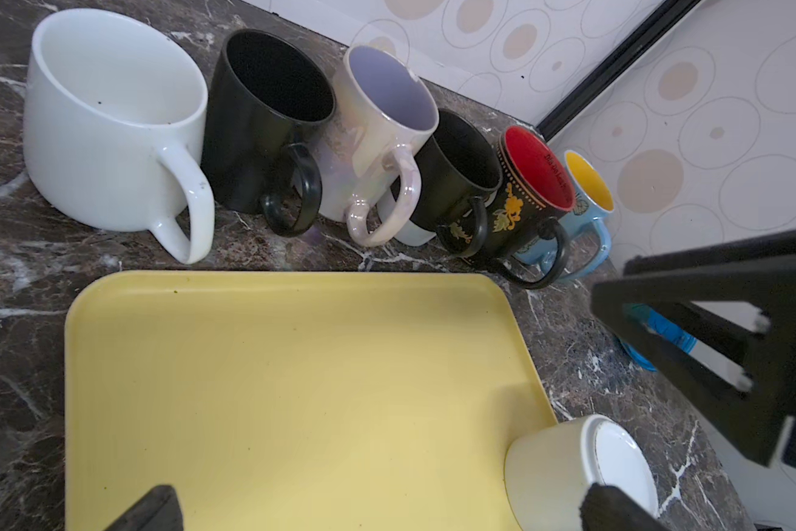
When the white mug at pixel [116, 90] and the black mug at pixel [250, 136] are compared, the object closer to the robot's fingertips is the black mug.
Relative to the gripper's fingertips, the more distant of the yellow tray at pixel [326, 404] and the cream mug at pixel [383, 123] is the cream mug.
